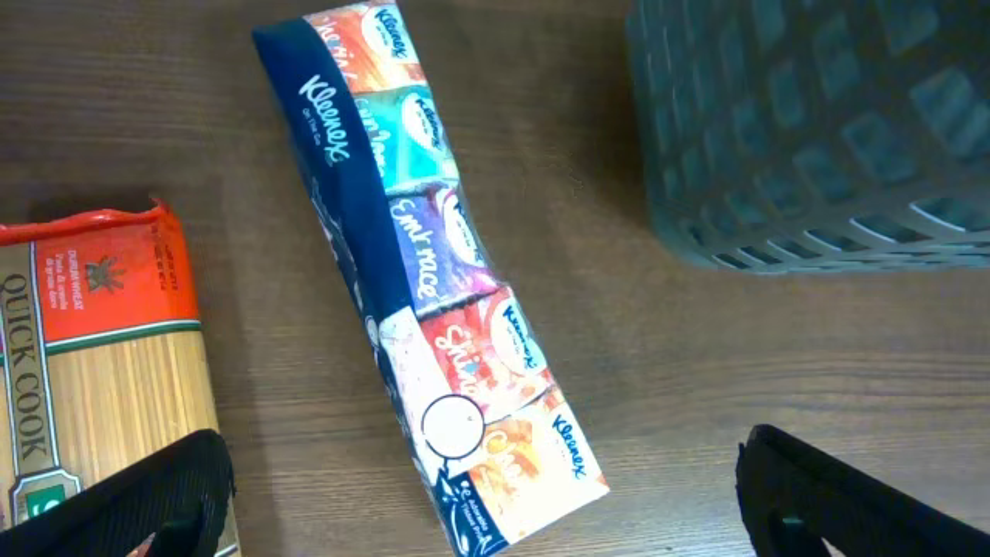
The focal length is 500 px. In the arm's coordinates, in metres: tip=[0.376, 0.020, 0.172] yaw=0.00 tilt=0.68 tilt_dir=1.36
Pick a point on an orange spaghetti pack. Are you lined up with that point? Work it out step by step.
Orange spaghetti pack: at (104, 378)
Going straight down, the gripper lands at: (445, 419)
Offset right in the image ~ -0.148 m
Offset up in the image ~ 0.015 m
Image right, in the arm's axes = (cos(yaw), sin(yaw)) = (cos(0.00), sin(0.00)) = (1.000, 0.000)
Image up, in the arm's axes = (-sin(yaw), cos(yaw)) = (0.000, 1.000)
Move = offset right * image right + offset up * image up = -0.148 * (1.000, 0.000) + 0.015 * (0.000, 1.000) = (-0.148, 0.015) m
Target = tip + move = (0.376, 0.020) + (-0.148, 0.015) = (0.228, 0.035) m
Length of the move = sqrt((-0.148)**2 + 0.015**2) = 0.149 m
Lined up (within 0.02 m)? 0.149 >= 0.02, so no
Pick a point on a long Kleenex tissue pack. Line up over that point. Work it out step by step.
Long Kleenex tissue pack: at (503, 458)
Going straight down, the gripper lands at: (445, 419)
Offset right in the image ~ 0.025 m
Offset up in the image ~ -0.017 m
Image right, in the arm's axes = (cos(yaw), sin(yaw)) = (cos(0.00), sin(0.00)) = (1.000, 0.000)
Image up, in the arm's axes = (-sin(yaw), cos(yaw)) = (0.000, 1.000)
Move = offset right * image right + offset up * image up = 0.025 * (1.000, 0.000) + (-0.017) * (0.000, 1.000) = (0.025, -0.017) m
Target = tip + move = (0.376, 0.020) + (0.025, -0.017) = (0.401, 0.003) m
Length of the move = sqrt(0.025**2 + (-0.017)**2) = 0.030 m
Lined up before the move (within 0.02 m)? 0.030 >= 0.02, so no
